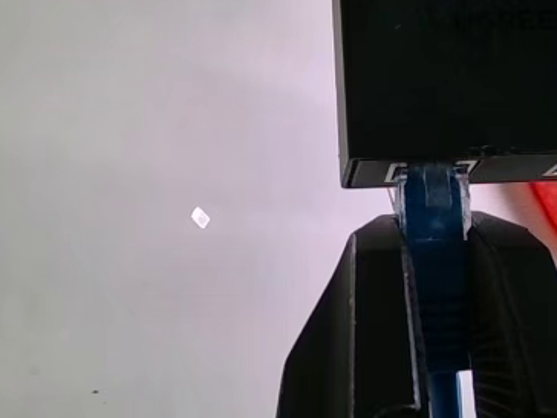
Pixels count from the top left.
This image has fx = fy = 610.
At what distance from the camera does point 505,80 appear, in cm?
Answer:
Somewhere near 8.8 cm.
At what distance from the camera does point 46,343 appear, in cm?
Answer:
Somewhere near 15.9 cm.
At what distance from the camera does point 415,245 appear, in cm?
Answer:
Somewhere near 8.9 cm.
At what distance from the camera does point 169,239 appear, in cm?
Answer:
Somewhere near 19.7 cm.
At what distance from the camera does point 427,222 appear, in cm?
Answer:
Somewhere near 8.9 cm.
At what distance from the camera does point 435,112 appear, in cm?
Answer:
Somewhere near 8.8 cm.
